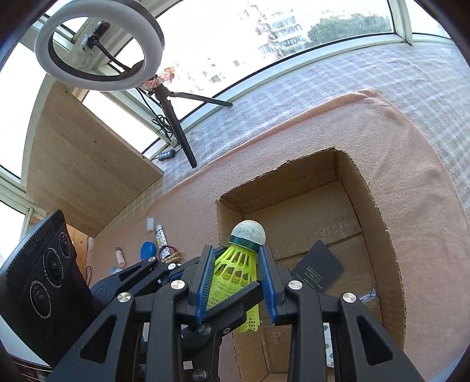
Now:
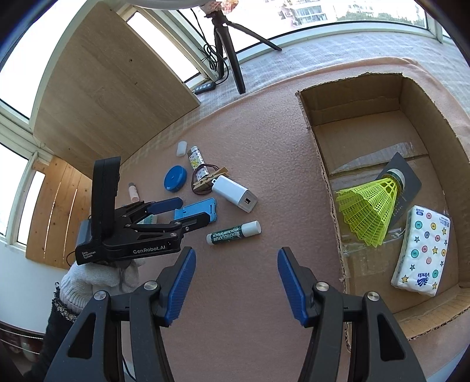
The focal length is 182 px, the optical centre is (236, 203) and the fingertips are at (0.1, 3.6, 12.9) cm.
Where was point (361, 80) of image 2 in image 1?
[281, 170]
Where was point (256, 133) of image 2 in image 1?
[202, 217]
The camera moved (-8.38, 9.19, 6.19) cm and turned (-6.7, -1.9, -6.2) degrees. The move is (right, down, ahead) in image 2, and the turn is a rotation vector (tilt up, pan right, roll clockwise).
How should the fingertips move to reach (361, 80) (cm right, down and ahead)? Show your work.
Same point in image 1: (281, 170)
Lens distortion: too large to triangulate
Estimated depth ≈ 14.1 cm
Right of the camera ≈ 15.1 cm
Down from the camera ≈ -14.8 cm
Offset = (right, down, depth) − fingertips = (15.1, -14.8, 14.1) − (0.1, 3.6, 12.9) = (15.0, -18.4, 1.2) cm
Between the fingers? no
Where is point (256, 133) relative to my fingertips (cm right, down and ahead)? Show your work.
Same point in image 1: (202, 217)
Lens distortion: too large to triangulate
Estimated depth ≈ 27.1 cm
Right of the camera ≈ 3.2 cm
Down from the camera ≈ -11.1 cm
Offset = (right, down, depth) − fingertips = (3.2, -11.1, 27.1) − (0.1, 3.6, 12.9) = (3.1, -14.7, 14.2) cm
Between the fingers? no
